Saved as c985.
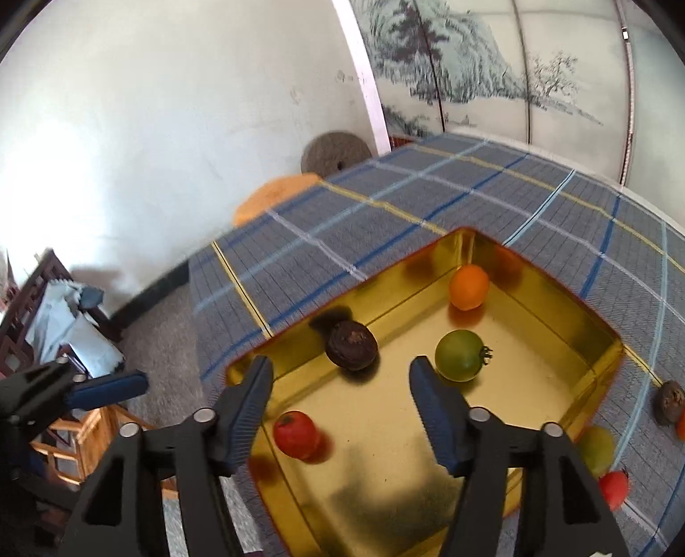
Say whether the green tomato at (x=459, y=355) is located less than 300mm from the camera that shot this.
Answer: Yes
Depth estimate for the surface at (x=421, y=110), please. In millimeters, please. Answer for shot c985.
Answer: 1254
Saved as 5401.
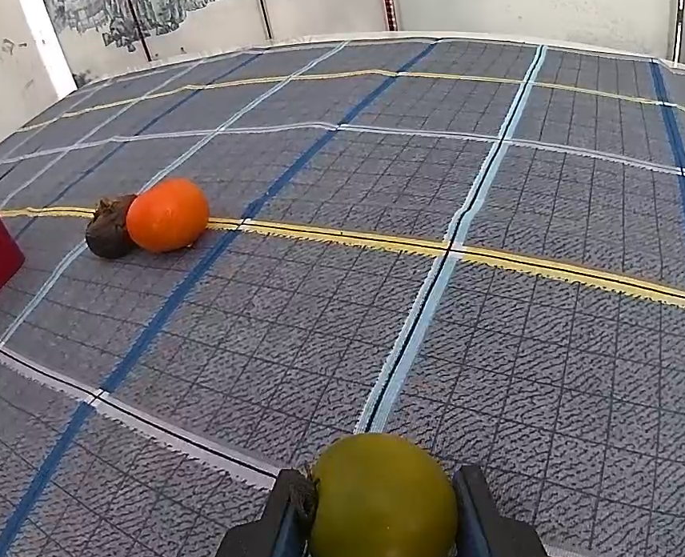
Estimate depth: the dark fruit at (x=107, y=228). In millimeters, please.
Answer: 235
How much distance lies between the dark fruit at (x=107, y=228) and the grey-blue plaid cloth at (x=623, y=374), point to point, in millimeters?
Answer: 239
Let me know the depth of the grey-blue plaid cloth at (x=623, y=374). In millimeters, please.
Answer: 135
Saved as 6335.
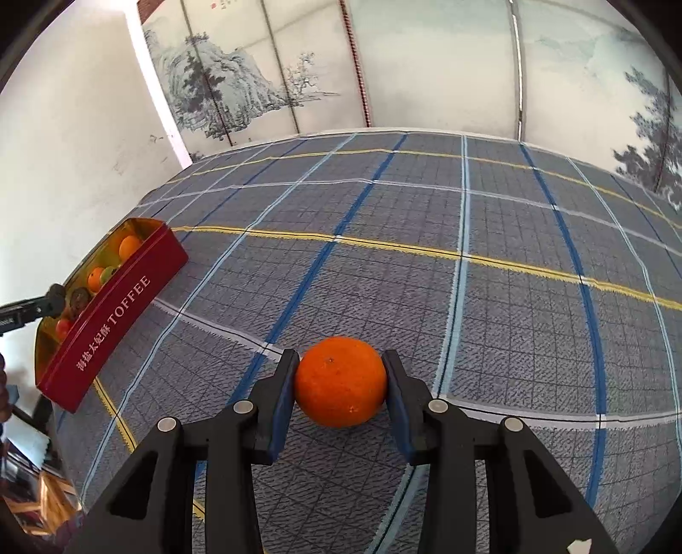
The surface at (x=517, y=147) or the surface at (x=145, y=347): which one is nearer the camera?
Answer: surface at (x=145, y=347)
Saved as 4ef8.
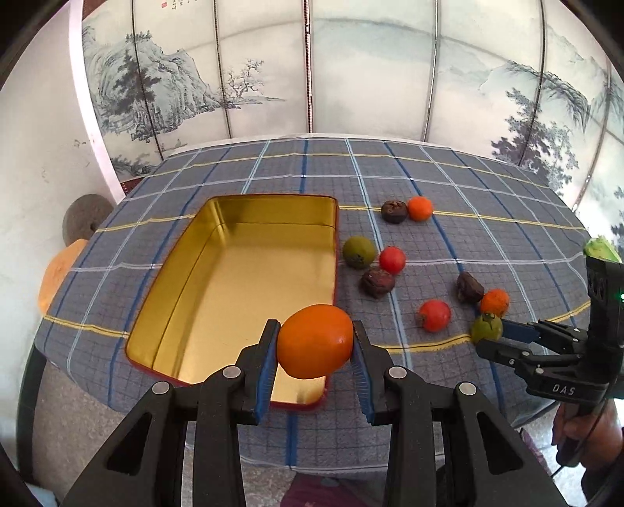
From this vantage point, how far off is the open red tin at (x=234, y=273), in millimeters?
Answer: 257
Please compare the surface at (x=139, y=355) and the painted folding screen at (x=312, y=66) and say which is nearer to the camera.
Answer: surface at (x=139, y=355)
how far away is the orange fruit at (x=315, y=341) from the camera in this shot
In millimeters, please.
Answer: 96
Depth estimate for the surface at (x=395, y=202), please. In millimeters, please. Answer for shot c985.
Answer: 371
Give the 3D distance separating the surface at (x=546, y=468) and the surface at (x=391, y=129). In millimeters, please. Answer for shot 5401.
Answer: 228
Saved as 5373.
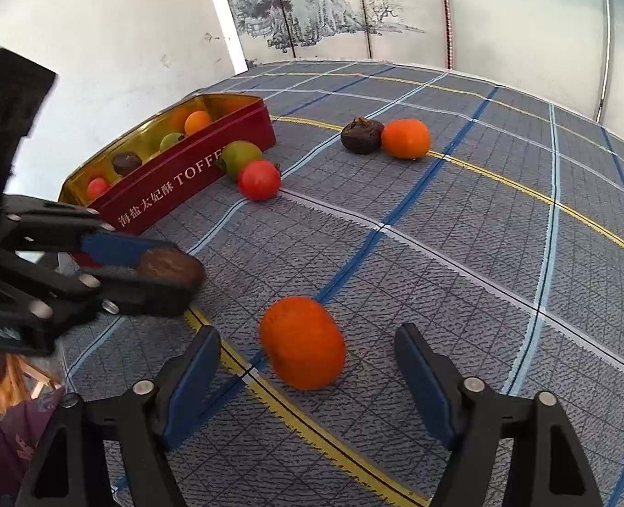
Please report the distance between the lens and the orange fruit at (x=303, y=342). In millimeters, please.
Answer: 93
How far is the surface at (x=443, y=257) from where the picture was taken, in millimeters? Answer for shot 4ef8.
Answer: 282
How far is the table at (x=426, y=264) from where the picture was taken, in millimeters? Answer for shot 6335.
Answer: 178
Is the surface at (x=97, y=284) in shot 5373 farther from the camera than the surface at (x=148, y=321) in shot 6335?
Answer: No
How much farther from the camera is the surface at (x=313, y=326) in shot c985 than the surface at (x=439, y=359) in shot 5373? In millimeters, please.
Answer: 120
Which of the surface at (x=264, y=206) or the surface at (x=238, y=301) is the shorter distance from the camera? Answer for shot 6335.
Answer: surface at (x=238, y=301)
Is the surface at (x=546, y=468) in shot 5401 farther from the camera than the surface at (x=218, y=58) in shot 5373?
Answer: No
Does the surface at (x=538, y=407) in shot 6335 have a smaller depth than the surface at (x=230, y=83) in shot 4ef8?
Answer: Yes
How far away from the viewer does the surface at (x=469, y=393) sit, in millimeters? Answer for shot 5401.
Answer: 143
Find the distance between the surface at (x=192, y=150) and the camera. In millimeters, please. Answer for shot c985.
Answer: 1223
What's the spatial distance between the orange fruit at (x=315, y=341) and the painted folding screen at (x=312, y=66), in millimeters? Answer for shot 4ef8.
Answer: 992
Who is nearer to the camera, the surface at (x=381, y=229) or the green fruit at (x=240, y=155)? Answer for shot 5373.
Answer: surface at (x=381, y=229)
